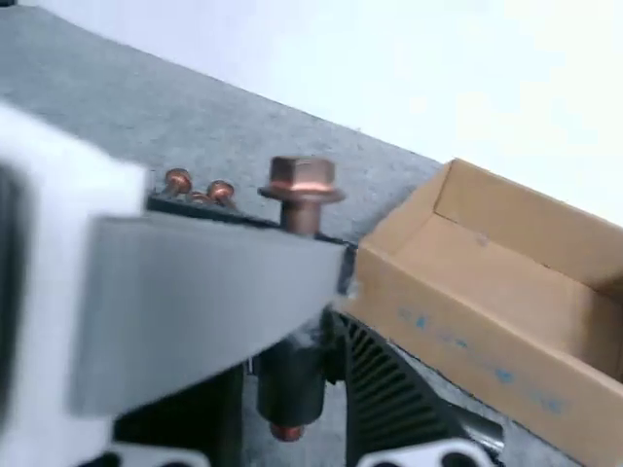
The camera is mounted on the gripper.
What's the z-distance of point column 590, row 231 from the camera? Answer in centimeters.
30.3
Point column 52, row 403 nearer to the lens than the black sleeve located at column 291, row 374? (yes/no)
Yes.
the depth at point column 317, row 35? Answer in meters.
0.436
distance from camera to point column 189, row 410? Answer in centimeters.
8.4
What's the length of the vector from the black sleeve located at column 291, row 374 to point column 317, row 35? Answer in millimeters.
399
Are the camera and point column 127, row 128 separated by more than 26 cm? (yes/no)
Yes.
